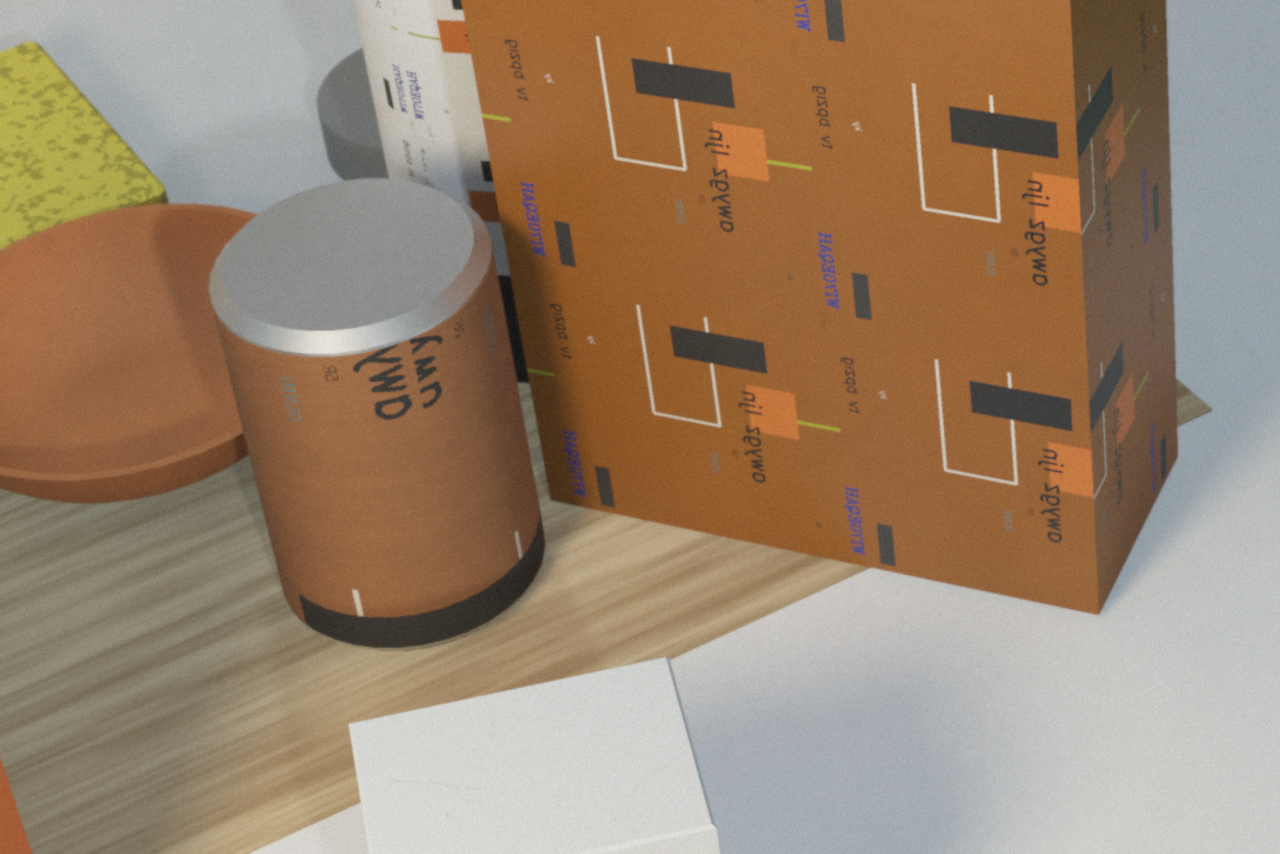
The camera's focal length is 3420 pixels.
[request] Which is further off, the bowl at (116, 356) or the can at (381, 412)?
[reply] the bowl
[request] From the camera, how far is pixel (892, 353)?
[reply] 87.5 centimetres
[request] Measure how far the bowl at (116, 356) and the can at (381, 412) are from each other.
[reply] 19.4 centimetres
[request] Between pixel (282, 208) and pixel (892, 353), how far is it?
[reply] 16.6 centimetres
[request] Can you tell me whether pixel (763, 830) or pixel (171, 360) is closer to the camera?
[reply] pixel (763, 830)
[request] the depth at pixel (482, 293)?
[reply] 87.4 centimetres
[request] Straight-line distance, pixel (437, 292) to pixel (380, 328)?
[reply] 1.8 centimetres
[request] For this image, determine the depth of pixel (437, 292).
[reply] 86.4 centimetres
